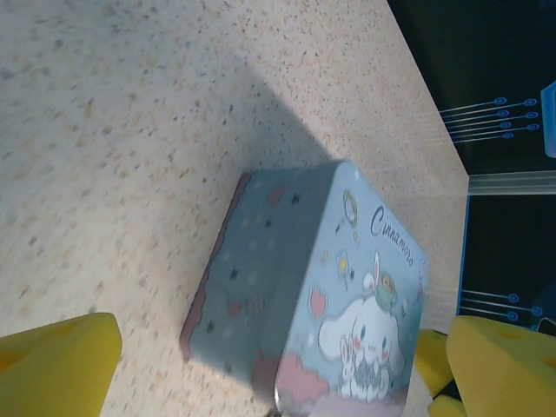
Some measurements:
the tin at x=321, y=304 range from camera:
16.6 centimeters.
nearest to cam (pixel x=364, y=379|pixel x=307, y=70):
Pixel x=364, y=379.
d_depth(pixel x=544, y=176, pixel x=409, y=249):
45.1 centimeters.
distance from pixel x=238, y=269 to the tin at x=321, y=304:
5.0 centimeters.
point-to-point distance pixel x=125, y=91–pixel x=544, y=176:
83.9 centimeters.
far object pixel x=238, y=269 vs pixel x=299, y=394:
Pixel x=238, y=269.
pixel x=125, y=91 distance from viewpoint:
16.7 centimeters.
